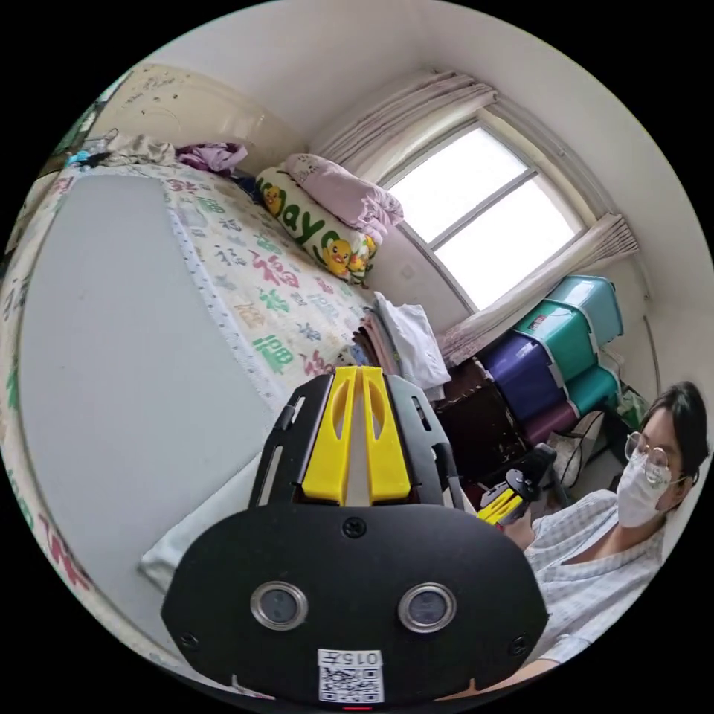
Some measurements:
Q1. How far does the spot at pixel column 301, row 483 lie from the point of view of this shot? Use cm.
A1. 6.3

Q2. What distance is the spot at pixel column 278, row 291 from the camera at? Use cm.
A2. 62.1

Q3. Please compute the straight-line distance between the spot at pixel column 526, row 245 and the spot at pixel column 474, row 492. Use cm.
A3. 184.8

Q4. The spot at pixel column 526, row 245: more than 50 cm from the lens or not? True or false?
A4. True

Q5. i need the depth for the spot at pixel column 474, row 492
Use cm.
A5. 93.7

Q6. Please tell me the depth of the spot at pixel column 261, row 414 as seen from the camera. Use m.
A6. 0.341

